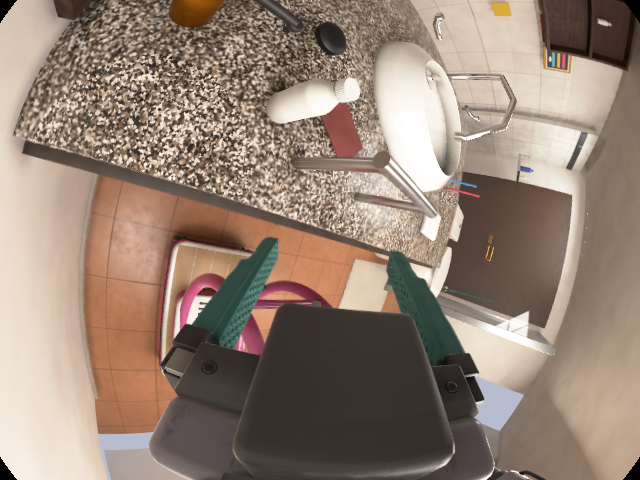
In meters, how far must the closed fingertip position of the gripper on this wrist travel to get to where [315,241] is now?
1.587

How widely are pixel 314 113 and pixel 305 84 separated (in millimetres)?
44

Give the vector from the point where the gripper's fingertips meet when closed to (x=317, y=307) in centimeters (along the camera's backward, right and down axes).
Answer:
(11.9, -1.0, 0.4)

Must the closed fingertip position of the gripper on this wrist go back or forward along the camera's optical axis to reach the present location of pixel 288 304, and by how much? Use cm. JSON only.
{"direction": "back", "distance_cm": 11.9}

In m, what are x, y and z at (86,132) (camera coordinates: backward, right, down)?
(-0.162, -0.292, -0.134)

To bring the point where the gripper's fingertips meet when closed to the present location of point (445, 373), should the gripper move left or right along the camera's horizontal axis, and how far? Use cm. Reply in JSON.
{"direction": "right", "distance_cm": 2.7}

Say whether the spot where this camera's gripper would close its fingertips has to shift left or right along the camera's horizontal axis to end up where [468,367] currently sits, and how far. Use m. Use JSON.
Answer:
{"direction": "right", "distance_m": 0.044}

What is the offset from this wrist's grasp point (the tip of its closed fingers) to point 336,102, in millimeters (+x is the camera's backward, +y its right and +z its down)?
(-104, 12, -193)

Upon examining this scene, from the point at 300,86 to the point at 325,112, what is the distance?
0.052 m

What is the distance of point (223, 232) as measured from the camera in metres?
1.223

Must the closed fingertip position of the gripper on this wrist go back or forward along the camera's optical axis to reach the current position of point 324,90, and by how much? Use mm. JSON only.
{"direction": "forward", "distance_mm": 90}

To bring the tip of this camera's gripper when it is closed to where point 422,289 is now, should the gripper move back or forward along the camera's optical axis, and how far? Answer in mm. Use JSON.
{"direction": "back", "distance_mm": 52}

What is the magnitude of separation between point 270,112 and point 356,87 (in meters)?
0.153

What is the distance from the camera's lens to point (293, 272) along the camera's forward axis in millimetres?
1673

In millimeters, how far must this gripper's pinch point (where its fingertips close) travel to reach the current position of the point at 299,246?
1494

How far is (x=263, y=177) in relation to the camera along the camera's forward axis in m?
0.373

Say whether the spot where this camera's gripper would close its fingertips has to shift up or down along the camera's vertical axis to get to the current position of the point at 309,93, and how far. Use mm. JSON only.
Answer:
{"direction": "up", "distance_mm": 204}

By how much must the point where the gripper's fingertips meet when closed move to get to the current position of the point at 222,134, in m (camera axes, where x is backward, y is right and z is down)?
(-0.135, -0.155, -0.168)

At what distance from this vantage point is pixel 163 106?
228mm

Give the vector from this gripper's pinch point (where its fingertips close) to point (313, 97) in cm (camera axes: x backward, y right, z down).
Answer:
(-9.9, -1.8, -19.8)
